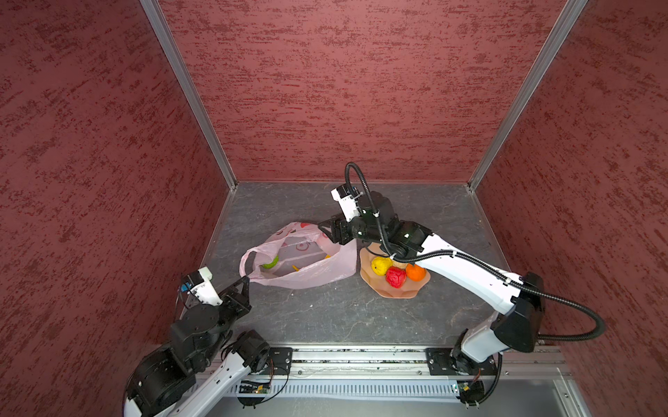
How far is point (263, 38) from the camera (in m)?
0.785
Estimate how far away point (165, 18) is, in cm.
75.3
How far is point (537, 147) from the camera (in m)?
0.876
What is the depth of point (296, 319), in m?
0.834
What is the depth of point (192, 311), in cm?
44.2
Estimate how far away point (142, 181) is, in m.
0.707
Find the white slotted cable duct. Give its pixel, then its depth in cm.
(341, 390), 71.5 cm
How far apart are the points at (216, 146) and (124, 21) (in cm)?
48.4
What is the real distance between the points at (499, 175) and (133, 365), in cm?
141.9
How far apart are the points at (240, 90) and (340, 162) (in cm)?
49.3
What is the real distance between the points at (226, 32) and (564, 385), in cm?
145.1
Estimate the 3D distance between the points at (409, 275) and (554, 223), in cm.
48.6
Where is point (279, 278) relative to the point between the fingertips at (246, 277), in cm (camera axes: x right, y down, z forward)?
6.7, 2.3, 7.5
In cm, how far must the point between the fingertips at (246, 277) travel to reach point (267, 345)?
19.9
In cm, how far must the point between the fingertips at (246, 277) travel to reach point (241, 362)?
21.1
